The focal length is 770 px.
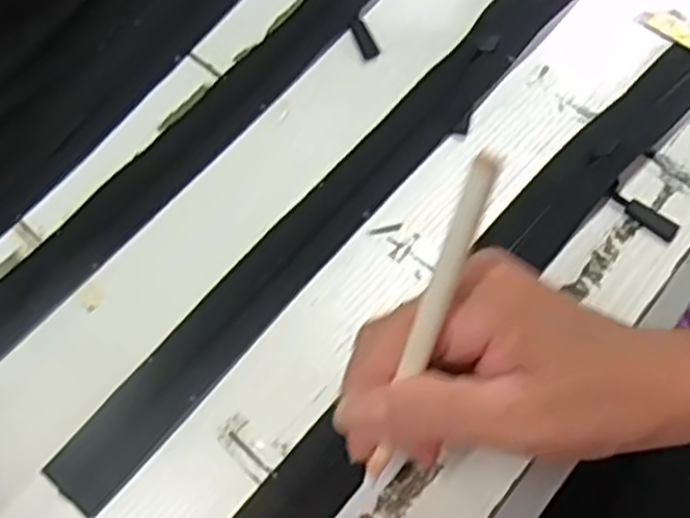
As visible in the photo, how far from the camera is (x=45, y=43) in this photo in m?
0.40

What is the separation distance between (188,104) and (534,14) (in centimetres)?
18.5

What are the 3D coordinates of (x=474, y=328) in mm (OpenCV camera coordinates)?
(43, 23, 258)

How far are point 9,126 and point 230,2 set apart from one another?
134mm

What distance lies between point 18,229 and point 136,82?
0.322ft

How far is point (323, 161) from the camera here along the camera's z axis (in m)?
0.39

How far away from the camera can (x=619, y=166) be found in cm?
36.4

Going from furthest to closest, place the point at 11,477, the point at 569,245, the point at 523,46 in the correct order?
the point at 523,46 > the point at 569,245 > the point at 11,477

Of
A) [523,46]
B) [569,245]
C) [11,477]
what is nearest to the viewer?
[11,477]

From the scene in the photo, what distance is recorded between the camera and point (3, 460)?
320 millimetres

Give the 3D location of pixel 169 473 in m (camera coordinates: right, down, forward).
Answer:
(-0.072, 0.088, 0.316)

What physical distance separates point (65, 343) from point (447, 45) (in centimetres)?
23.8

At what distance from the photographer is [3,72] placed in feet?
1.28

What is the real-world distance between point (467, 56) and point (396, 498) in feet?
0.71

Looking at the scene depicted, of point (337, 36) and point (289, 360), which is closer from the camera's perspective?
point (289, 360)

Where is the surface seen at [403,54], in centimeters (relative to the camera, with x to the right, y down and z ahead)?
(3.0, -10.5, 40.1)

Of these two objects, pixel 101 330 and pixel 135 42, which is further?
pixel 135 42

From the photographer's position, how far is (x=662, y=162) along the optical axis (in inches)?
14.73

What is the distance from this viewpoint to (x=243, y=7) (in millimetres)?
415

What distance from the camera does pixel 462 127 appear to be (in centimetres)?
38.0

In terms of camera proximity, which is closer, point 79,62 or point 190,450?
point 190,450

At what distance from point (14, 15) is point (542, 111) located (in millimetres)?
273

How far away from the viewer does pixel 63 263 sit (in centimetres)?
35.9
